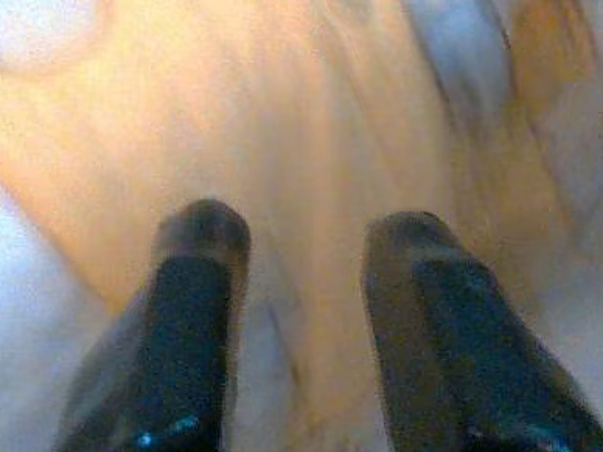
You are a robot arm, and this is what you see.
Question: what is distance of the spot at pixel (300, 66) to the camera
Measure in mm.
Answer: 365

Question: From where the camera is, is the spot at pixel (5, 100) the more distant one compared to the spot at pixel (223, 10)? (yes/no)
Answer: No.

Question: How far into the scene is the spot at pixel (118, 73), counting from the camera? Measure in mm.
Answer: 323

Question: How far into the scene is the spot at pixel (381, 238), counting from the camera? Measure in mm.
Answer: 94

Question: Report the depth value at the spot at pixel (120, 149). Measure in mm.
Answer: 311

